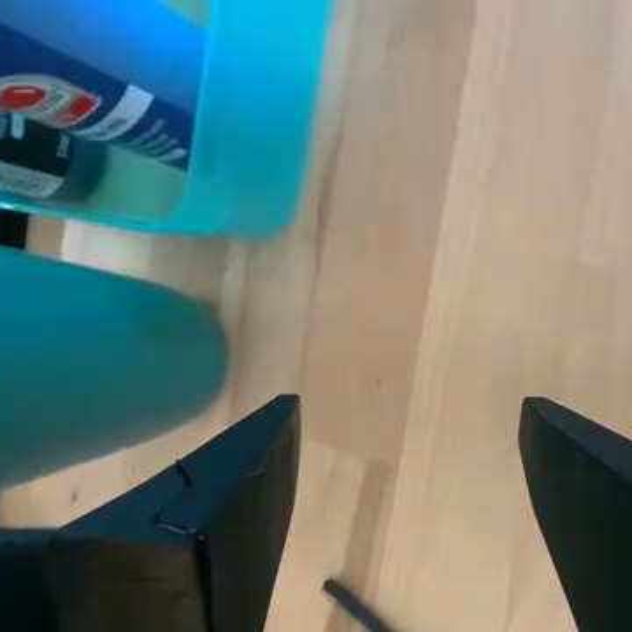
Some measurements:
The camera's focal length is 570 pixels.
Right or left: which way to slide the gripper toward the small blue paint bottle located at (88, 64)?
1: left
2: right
1
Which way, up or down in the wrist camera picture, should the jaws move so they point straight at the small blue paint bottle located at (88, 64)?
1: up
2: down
1
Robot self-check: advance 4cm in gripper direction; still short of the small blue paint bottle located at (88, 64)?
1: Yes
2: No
1
